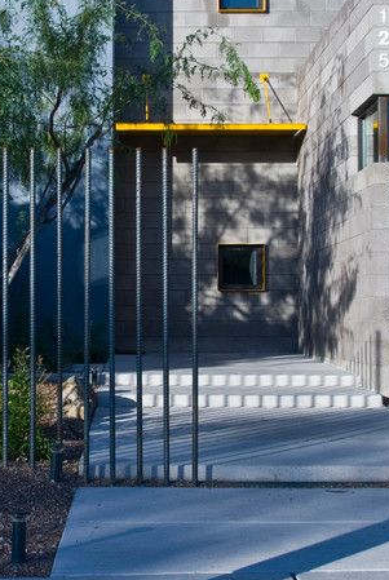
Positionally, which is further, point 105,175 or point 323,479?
point 105,175

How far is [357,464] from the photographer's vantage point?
9.17 m

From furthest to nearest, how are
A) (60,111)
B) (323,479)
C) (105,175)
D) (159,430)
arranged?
1. (105,175)
2. (60,111)
3. (159,430)
4. (323,479)

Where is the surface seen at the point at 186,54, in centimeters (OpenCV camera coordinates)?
(-15, -442, 2069)

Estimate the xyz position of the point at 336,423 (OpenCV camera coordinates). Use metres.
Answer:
(1.48, 1.39, 11.63)

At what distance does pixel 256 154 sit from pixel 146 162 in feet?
6.71

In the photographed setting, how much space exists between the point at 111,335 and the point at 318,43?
35.4ft

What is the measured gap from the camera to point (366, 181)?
45.7 feet

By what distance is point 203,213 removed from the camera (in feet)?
67.7

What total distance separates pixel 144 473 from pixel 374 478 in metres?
1.85

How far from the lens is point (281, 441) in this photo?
10.2 meters

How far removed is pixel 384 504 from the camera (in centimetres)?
819

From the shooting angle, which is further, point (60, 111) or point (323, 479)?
point (60, 111)

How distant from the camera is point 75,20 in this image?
13341 mm

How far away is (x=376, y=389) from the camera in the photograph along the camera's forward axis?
13384 mm

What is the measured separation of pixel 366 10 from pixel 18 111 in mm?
4627

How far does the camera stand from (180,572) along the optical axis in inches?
249

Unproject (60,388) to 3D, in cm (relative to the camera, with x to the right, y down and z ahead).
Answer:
(-104, 76, 851)

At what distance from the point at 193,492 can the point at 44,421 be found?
261cm

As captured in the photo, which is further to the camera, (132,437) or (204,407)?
(204,407)

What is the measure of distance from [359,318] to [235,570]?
27.2 feet

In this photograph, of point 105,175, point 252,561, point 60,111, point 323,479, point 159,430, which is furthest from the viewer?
point 105,175

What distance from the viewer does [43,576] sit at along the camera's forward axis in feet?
20.3
